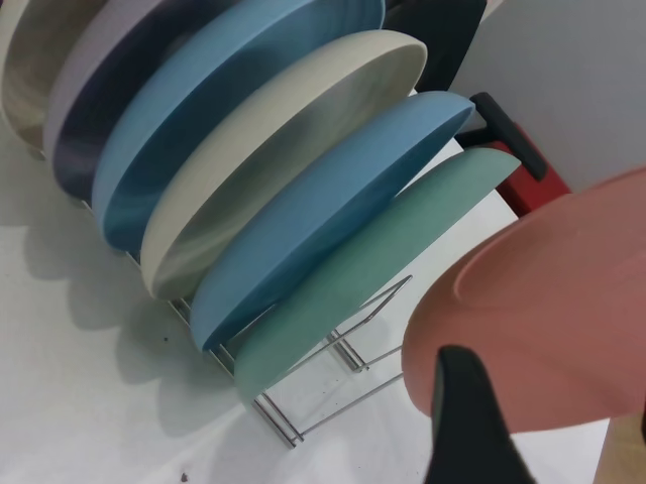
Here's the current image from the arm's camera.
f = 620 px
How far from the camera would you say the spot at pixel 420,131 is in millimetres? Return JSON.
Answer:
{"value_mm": 283}
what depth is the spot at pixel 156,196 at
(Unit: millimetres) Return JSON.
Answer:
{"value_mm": 387}
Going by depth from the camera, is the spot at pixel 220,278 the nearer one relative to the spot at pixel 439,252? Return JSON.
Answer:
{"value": true}
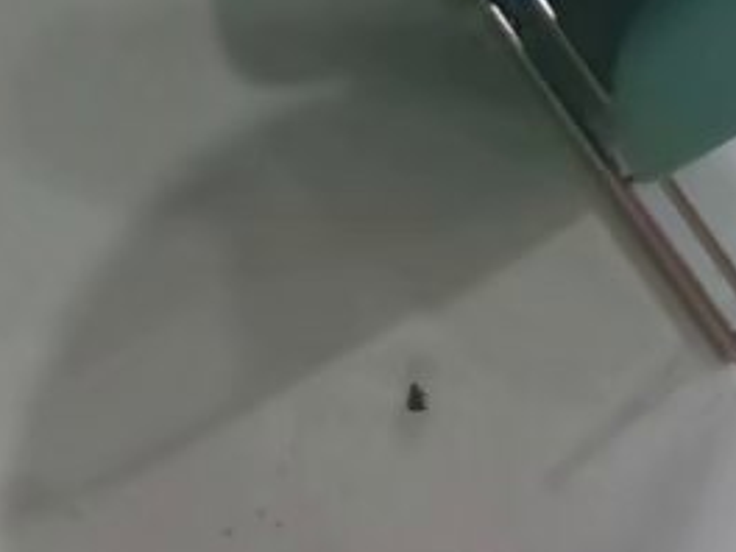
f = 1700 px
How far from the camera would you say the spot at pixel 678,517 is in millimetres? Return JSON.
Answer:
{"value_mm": 318}
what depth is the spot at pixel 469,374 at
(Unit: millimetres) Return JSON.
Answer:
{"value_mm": 299}
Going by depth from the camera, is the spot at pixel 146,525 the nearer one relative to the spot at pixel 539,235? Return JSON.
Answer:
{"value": true}
